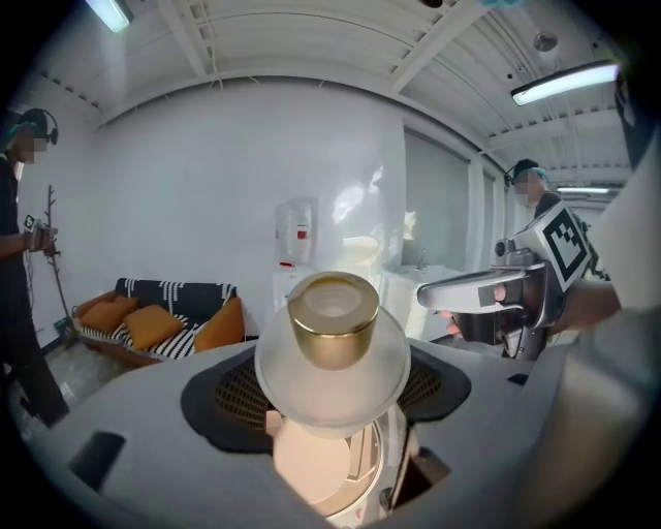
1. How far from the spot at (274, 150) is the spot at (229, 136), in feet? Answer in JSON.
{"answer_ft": 1.5}
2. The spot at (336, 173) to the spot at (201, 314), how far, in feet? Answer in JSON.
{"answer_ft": 5.8}
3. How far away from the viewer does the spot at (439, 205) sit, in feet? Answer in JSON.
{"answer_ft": 5.9}
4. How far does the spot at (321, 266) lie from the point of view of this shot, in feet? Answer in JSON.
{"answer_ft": 4.7}
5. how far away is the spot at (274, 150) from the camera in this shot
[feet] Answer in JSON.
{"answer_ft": 3.8}
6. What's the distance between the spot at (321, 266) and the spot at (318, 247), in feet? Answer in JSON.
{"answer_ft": 0.6}
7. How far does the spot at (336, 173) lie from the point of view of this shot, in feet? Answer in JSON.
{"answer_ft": 4.3}
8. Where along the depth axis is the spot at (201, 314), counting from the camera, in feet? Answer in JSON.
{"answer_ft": 3.7}
